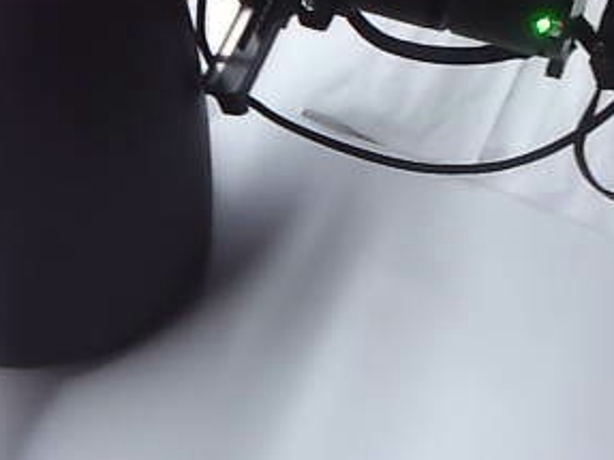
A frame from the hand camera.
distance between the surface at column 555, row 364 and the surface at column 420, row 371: 6.1 centimetres
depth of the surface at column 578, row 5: 34.8 centimetres
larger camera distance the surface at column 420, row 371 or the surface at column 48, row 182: the surface at column 420, row 371
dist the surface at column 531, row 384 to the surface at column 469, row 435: 3.9 centimetres
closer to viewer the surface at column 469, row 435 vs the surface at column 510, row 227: the surface at column 469, row 435
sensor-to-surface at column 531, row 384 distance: 41.8 centimetres
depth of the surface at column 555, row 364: 42.5 centimetres
